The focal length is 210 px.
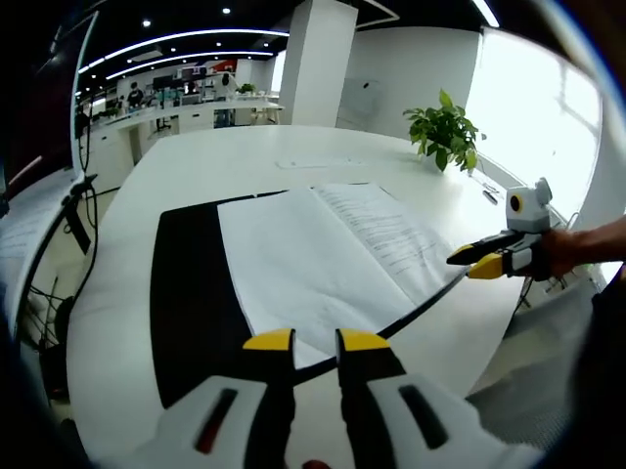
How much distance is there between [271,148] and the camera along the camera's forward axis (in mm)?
625

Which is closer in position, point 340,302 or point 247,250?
point 340,302

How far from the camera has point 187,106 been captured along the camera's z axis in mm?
2057

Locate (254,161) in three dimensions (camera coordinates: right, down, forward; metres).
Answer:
(-0.162, -0.195, 0.510)

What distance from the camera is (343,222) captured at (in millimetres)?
335

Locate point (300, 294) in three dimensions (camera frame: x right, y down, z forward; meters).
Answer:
(-0.016, 0.067, 0.222)

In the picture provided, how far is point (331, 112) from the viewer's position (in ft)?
8.765

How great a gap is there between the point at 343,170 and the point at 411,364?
493mm

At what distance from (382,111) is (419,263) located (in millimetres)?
3091

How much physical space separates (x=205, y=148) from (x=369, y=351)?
72.6cm

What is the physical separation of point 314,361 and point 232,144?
699 mm

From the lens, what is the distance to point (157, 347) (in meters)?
0.138

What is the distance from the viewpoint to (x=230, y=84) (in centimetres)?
314.4

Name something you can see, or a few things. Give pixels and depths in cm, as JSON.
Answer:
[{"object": "potted plant", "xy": [445, 137], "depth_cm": 67.4}]

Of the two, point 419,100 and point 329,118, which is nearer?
point 419,100

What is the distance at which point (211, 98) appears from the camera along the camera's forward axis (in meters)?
3.166

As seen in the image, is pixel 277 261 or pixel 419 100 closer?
pixel 277 261

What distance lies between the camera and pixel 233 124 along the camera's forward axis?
13.033ft
